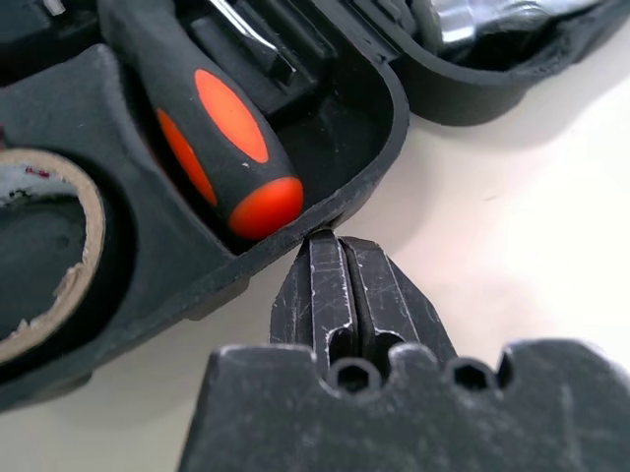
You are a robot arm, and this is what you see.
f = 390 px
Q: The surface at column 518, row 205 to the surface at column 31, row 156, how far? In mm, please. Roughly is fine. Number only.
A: 150
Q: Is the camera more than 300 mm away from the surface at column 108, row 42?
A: No.
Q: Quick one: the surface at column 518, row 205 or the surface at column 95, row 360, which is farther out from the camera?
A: surface at column 518, row 205
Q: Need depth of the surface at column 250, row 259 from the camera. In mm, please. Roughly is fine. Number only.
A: 84
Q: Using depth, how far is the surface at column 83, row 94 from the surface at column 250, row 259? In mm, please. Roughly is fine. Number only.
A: 78
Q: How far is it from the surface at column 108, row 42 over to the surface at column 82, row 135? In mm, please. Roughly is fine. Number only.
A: 36
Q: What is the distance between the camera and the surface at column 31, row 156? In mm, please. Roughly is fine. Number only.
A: 107
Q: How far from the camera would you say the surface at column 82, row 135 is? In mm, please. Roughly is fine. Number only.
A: 111
